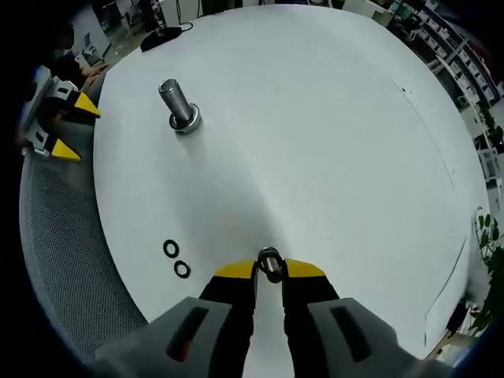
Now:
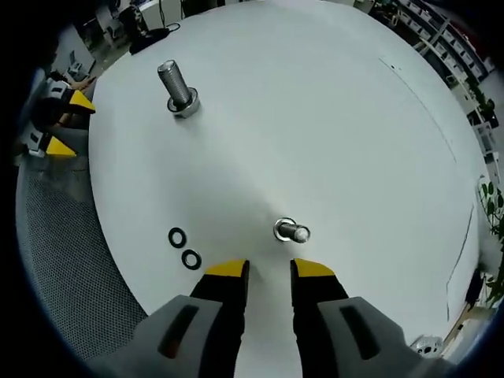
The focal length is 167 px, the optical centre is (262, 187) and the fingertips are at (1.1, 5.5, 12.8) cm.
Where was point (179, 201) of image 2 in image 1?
[176, 215]
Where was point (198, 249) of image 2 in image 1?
[190, 259]
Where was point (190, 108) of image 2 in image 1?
[192, 126]
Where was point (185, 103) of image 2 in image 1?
[186, 121]
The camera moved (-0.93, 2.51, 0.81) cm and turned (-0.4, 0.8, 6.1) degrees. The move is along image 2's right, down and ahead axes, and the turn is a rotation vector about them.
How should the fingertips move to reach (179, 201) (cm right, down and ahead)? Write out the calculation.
Same point in image 1: (176, 215)
Lens distortion: too large to triangulate
Depth by eye ≈ 14.2 cm
Right of the camera ≈ -7.8 cm
Down from the camera ≈ 1.3 cm
Offset = (right, down, depth) - fingertips = (-7.8, 1.3, 14.2) - (1.1, 5.5, 12.8) = (-8.9, -4.2, 1.4) cm
Between the fingers? no
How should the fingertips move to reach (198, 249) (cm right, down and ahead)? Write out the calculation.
Same point in image 1: (190, 259)
Lens distortion: too large to triangulate
Depth by eye ≈ 13.3 cm
Right of the camera ≈ -5.7 cm
Down from the camera ≈ 5.5 cm
Offset = (right, down, depth) - fingertips = (-5.7, 5.5, 13.3) - (1.1, 5.5, 12.8) = (-6.8, 0.0, 0.5) cm
Between the fingers? no
